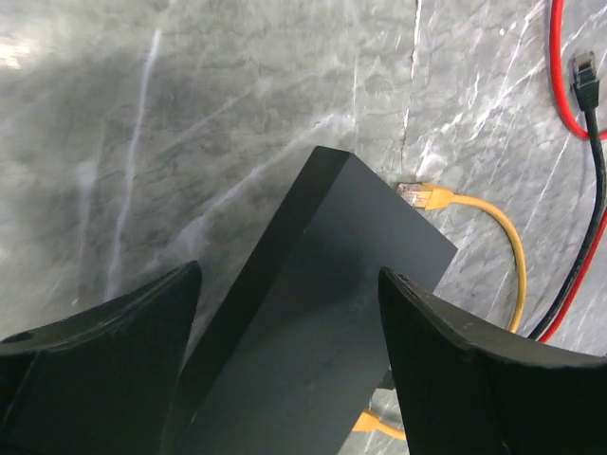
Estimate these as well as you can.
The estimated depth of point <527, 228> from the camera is 0.293 meters.
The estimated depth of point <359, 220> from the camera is 0.160 meters.
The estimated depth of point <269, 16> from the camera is 0.140 meters.
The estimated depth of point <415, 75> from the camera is 0.186 meters.
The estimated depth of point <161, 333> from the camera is 0.111 meters.
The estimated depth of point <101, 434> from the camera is 0.079 meters.
